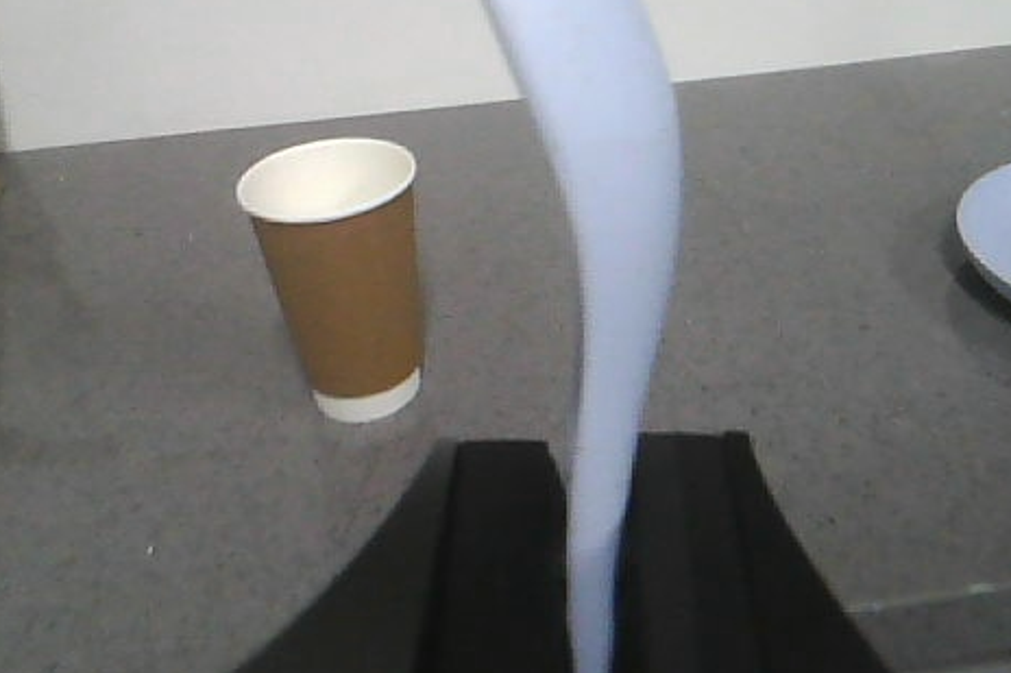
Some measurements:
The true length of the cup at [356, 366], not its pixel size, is 15 centimeters.
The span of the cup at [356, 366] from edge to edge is 7 centimeters.
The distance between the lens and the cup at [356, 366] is 56 centimeters.
